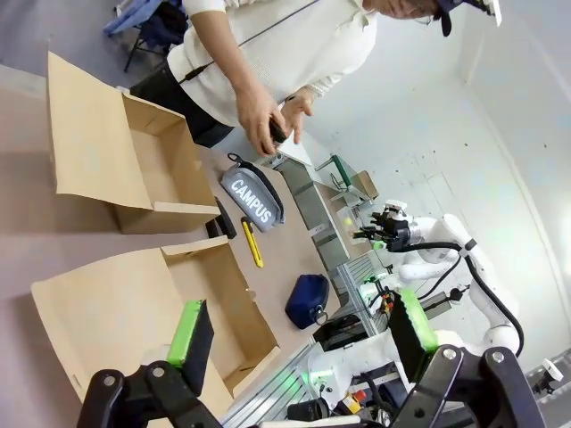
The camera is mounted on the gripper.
Input: Is the spot at column 85, row 66 or the spot at column 123, row 275 the nearer one? Answer in a sentence.
Output: Of the spot at column 85, row 66 and the spot at column 123, row 275, the one in front from the camera's view is the spot at column 123, row 275.
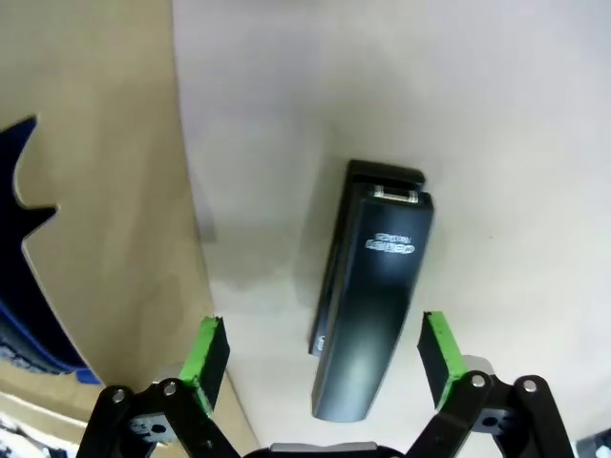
Input: Is the spot at column 334, row 79 or the spot at column 426, row 259 the nearer one? Answer in a sentence.
Output: Of the spot at column 334, row 79 and the spot at column 426, row 259, the one in front from the camera's view is the spot at column 334, row 79.
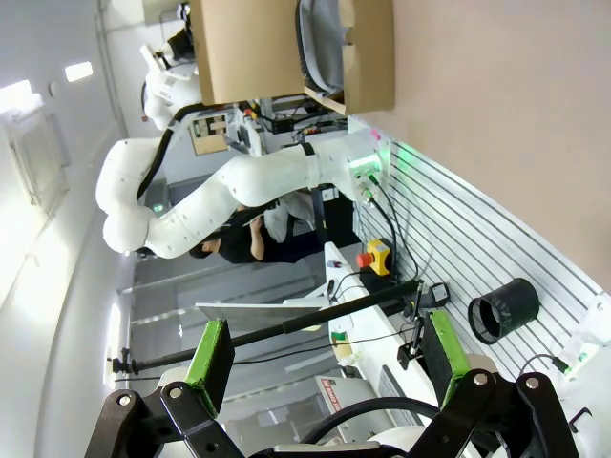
Input: Is the spot at column 101, row 325 or the spot at column 459, row 40 the nearer one? Answer in a sentence.
Output: Of the spot at column 101, row 325 and the spot at column 459, row 40, the one in front from the camera's view is the spot at column 459, row 40.
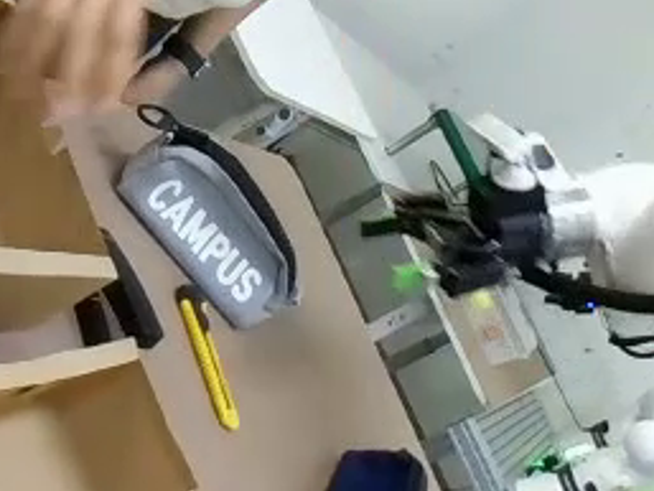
Input: Is the spot at column 87, row 260 or the spot at column 253, row 459 the nearer one? Answer in a sentence.
Output: Of the spot at column 87, row 260 and the spot at column 253, row 459, the one in front from the camera's view is the spot at column 87, row 260.
